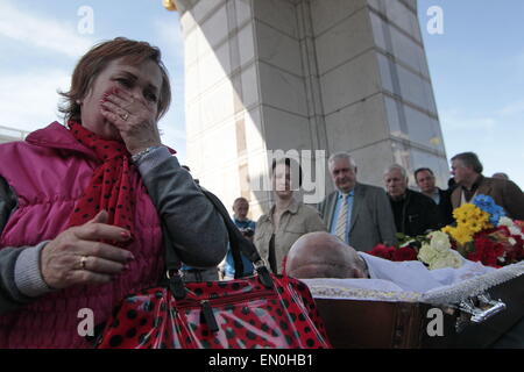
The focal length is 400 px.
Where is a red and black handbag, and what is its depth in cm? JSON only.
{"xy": [219, 309], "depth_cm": 77.0}
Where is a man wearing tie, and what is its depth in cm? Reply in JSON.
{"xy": [356, 208], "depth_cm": 241.6}
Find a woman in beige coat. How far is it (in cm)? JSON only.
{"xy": [284, 219], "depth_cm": 233.6}
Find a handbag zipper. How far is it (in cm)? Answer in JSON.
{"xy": [217, 302], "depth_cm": 77.7}
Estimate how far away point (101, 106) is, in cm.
91.1
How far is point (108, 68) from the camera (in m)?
0.953
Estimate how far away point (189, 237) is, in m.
0.843
